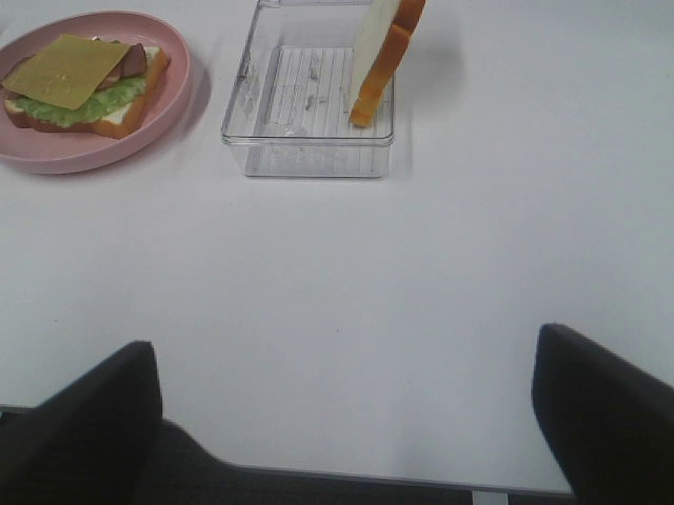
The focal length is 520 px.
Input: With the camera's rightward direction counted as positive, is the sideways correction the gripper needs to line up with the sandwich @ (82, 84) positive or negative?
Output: negative
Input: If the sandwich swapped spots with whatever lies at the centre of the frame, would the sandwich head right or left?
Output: right
